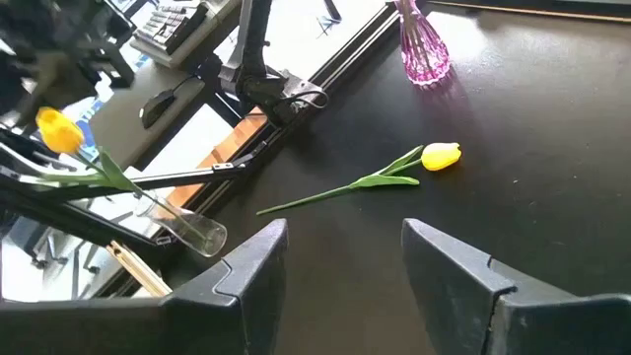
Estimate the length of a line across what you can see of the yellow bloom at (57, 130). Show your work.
True span ≈ 3.3 cm
Opposite edges: (45, 143), (69, 119)
Apparent span = √((69 − 45)² + (143 − 119)²) = 34 px
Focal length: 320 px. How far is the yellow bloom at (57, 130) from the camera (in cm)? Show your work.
Distance = focal length × true span / apparent span = 320 × 3.3 / 34 = 31.1 cm
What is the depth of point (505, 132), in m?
0.400
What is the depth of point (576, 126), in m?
0.359
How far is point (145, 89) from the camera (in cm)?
101.9
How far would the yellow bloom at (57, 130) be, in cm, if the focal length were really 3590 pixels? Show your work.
Distance = focal length × true span / apparent span = 3590 × 3.3 / 34 = 348.4 cm
